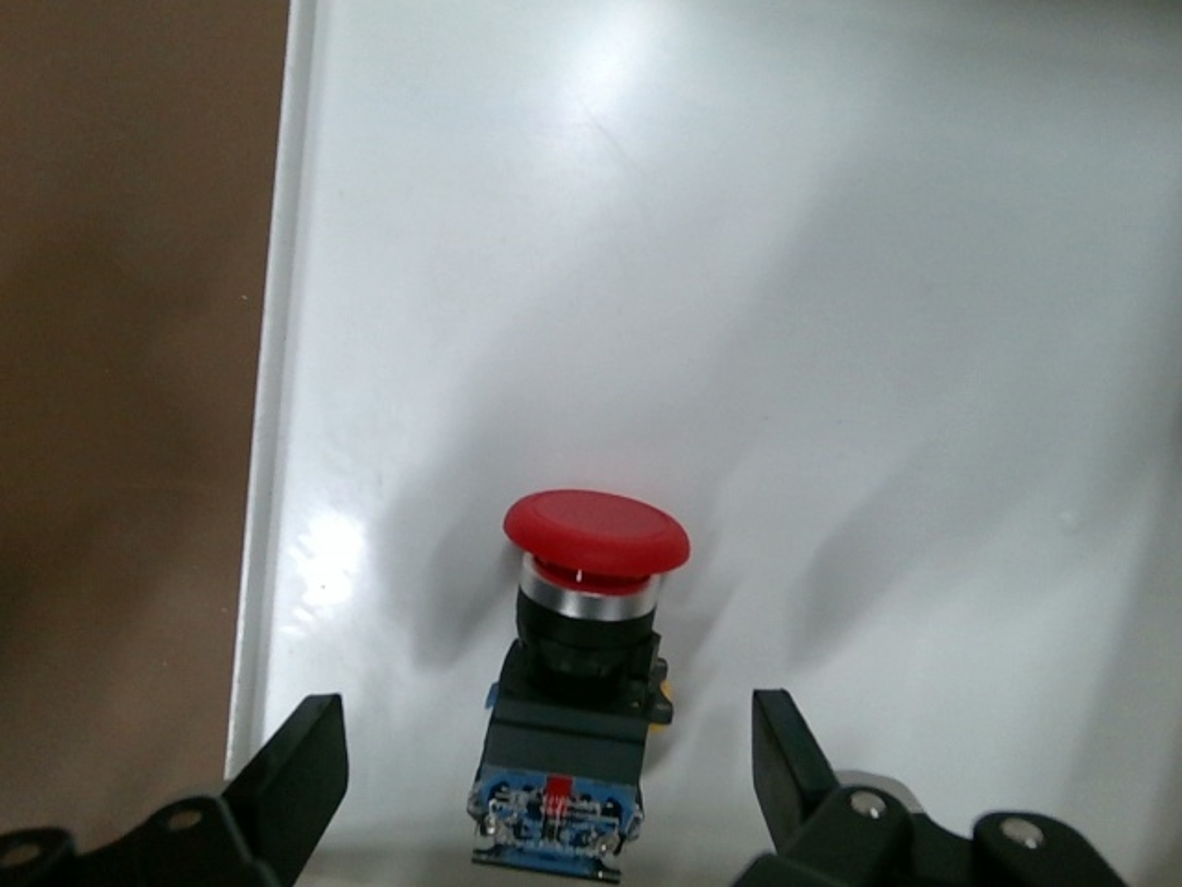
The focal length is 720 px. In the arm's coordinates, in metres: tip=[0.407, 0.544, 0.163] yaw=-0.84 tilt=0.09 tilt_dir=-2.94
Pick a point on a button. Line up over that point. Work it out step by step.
Button: at (577, 638)
Spot straight below the gripper: (560, 637)
Error right in the picture ~ 0.004 m
Error up in the picture ~ 0.000 m
Picture right, in the arm's axes = (cos(yaw), sin(yaw)) = (cos(-0.84), sin(-0.84)) = (0.667, -0.745)
Picture up, in the arm's axes = (-sin(yaw), cos(yaw)) = (0.745, 0.667)
Move = error right * picture right + error up * picture up = 0.004 * (0.667, -0.745) + 0.000 * (0.745, 0.667) = (0.003, -0.003) m
New position = tip + move = (0.407, 0.544) + (0.003, -0.003) = (0.410, 0.541) m
Length of the move = sqrt(0.003**2 + (-0.003)**2) = 0.004 m
Lined up before the move (within 0.02 m)? 0.004 < 0.02, so yes
